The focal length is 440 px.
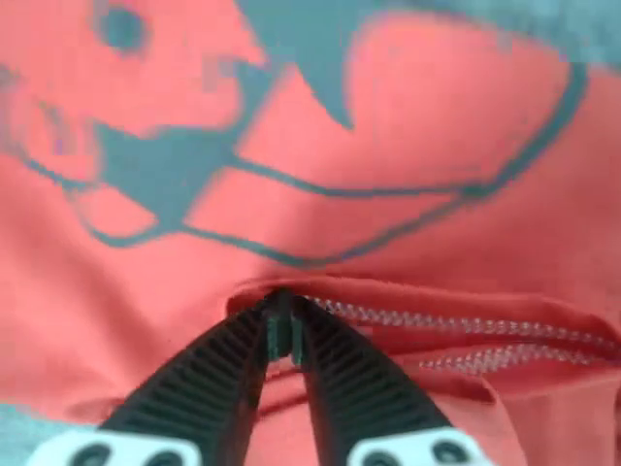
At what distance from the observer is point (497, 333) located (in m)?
0.125

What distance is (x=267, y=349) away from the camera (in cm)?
11.5

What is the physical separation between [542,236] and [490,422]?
6.4 centimetres

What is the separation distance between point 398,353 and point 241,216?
0.063m

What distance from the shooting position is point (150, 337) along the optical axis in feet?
0.431

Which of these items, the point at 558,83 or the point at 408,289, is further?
the point at 408,289

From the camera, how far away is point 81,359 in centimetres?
13.3

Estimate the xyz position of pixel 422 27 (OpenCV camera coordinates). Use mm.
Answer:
(20, -41, 87)

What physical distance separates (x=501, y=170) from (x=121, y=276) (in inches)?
4.03

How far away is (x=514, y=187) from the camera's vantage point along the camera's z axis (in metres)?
0.103

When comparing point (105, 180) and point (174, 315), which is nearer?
point (105, 180)

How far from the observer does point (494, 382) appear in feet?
0.429

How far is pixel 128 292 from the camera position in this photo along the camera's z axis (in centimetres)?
12.5

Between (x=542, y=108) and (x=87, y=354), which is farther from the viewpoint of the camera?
(x=87, y=354)

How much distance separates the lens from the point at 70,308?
12.3cm

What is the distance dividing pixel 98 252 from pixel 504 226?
0.106 metres

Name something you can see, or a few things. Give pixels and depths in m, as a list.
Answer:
- red shirt [389, 146]: 0.099 m

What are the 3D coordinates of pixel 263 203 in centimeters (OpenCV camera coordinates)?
(-1.4, -0.7, 10.8)
